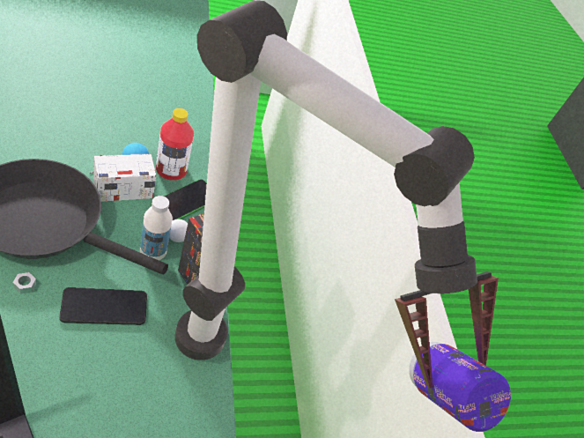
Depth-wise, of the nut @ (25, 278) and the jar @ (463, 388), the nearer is the jar.
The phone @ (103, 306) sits 113.4cm from the camera.
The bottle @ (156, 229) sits 115.7cm from the camera.
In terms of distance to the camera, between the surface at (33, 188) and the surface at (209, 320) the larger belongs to the surface at (33, 188).
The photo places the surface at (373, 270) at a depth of 130.9cm.
